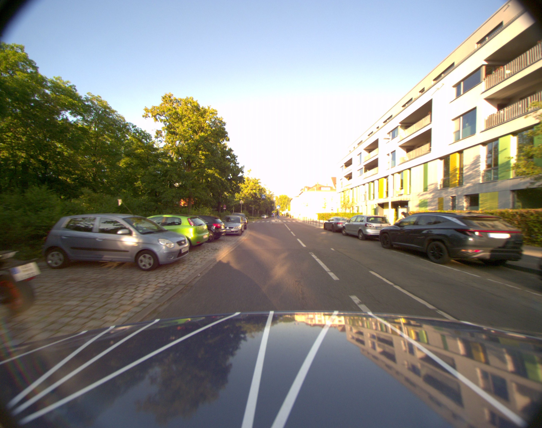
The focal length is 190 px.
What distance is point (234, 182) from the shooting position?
30742 mm

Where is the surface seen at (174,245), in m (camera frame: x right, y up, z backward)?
(-2.86, -0.88, -5.61)

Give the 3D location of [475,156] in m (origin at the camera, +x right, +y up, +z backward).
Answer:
(15.60, 4.56, -14.59)

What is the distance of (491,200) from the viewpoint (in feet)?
44.4

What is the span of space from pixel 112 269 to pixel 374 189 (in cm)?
3307

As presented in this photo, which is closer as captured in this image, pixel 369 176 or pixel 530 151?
pixel 530 151

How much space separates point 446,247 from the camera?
562 centimetres

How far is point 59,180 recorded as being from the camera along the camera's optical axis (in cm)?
1857

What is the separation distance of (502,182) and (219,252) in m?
18.9

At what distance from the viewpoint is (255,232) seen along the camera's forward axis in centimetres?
1789

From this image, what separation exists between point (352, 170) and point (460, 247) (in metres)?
35.2

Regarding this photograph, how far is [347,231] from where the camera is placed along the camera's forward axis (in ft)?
44.5

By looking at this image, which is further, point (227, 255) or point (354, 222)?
point (354, 222)

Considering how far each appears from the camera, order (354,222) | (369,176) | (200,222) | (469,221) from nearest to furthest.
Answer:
(469,221), (200,222), (354,222), (369,176)

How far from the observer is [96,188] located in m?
21.8

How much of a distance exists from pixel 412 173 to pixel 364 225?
50.6 ft

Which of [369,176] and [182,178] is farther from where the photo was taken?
[369,176]

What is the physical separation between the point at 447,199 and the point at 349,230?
1134 cm

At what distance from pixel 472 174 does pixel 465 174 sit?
1.77 ft

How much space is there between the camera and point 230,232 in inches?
513

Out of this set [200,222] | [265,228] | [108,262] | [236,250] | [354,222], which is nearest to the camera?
[108,262]

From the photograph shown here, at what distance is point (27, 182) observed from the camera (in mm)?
18824

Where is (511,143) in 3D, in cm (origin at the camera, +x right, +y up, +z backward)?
(1573, 479, -1249)
